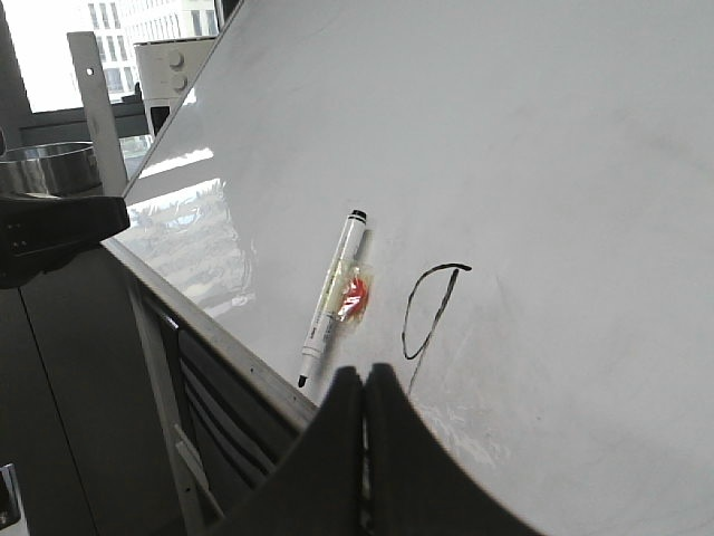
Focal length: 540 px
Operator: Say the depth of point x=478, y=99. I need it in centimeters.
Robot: 40.7 centimeters
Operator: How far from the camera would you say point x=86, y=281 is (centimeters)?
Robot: 102.1 centimeters
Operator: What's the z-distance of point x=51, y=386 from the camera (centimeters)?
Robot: 104.0 centimeters
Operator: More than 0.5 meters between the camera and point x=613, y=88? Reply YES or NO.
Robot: NO
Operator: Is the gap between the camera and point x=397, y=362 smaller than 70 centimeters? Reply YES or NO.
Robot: YES
